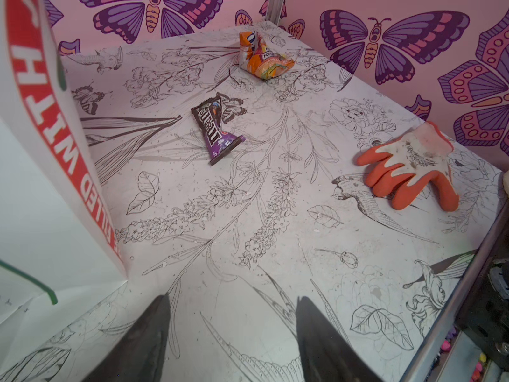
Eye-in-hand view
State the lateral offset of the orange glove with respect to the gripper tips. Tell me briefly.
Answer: I'd say 306 millimeters to the right.
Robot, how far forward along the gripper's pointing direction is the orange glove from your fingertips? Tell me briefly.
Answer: 283 millimeters forward.
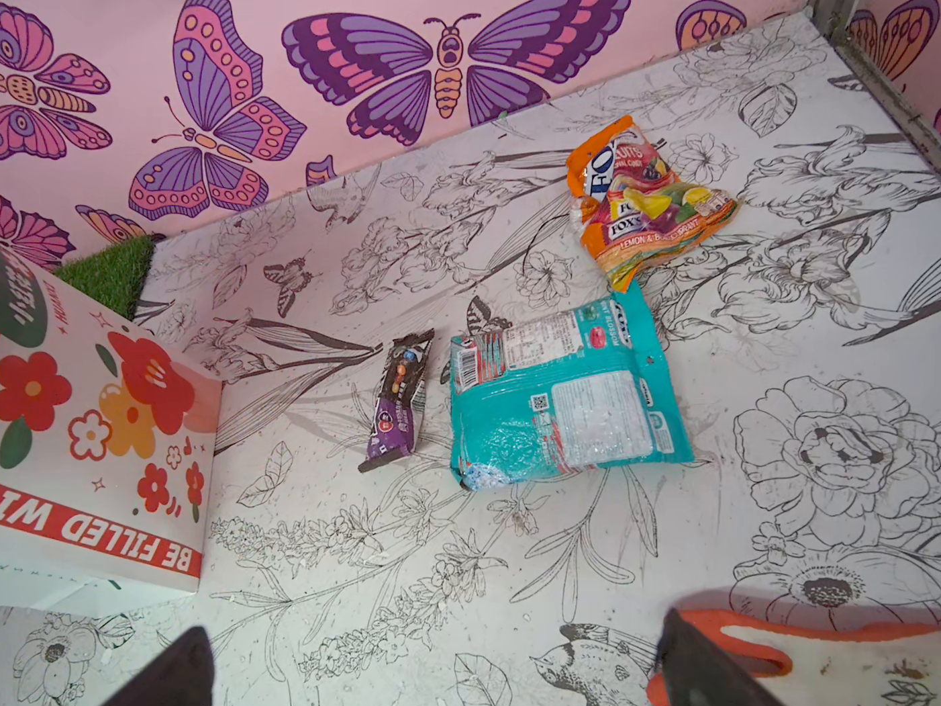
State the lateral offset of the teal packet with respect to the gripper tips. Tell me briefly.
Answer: I'd say 90 millimeters to the right.
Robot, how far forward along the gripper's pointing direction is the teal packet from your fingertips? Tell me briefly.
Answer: 241 millimeters forward.
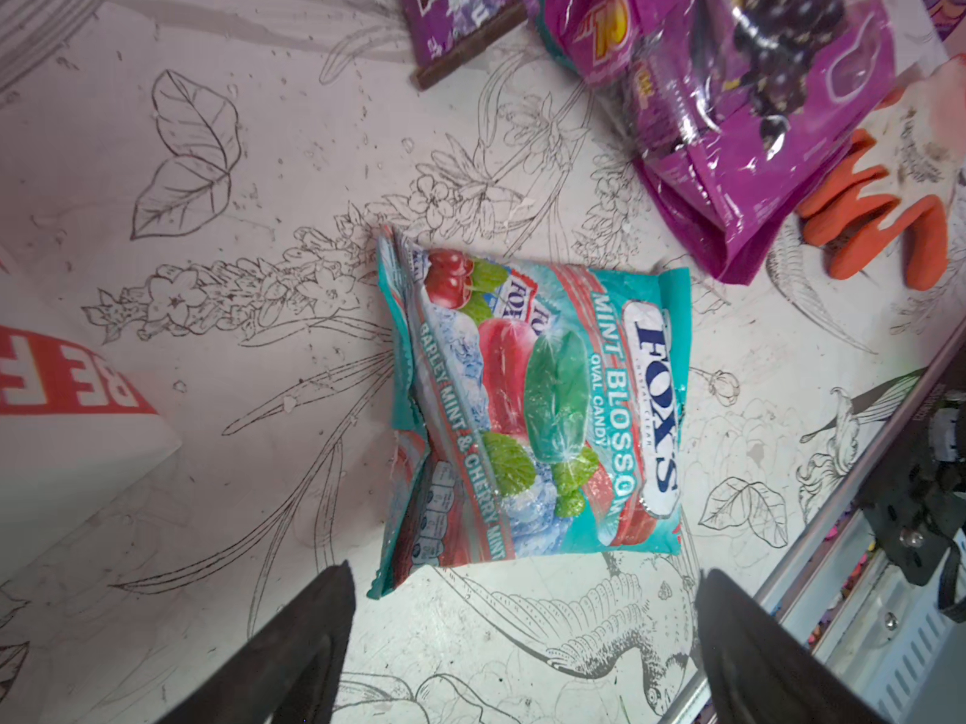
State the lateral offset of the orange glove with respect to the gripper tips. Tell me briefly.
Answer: I'd say 258 millimeters to the right.
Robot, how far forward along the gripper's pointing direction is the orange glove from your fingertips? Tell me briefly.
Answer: 246 millimeters forward.
